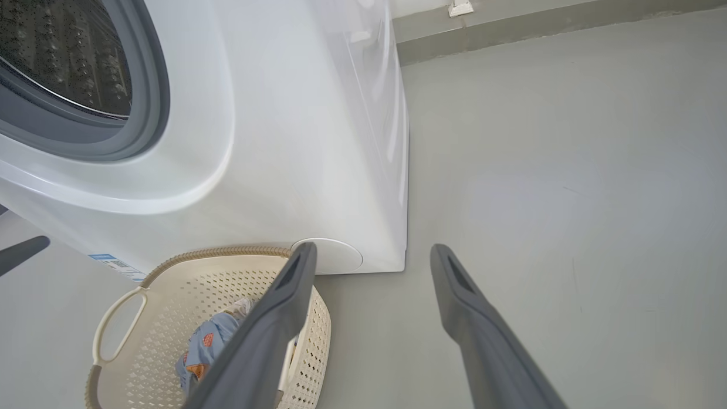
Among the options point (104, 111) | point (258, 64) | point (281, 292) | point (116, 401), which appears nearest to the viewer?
point (281, 292)

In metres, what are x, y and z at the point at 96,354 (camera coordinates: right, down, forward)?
(-0.344, 0.194, 0.355)

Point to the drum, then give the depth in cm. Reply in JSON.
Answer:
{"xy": [59, 52], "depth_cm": 43.0}

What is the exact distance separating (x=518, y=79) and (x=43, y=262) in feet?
4.698

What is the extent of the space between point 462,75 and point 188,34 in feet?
2.430

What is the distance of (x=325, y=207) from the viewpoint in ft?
1.124

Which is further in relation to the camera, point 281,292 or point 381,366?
point 381,366

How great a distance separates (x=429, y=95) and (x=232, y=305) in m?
0.681

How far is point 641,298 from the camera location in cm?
35.0

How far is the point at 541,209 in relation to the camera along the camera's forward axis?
468 mm

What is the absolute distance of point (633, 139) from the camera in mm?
502

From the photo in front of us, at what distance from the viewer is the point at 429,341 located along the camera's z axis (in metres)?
0.391

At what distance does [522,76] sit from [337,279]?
670mm

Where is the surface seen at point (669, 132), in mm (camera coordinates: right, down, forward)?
(548, -129, 488)

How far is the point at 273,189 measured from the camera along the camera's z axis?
0.325m

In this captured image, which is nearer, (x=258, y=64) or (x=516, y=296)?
(x=258, y=64)

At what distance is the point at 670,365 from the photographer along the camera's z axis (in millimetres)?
299

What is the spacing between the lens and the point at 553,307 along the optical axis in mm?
375
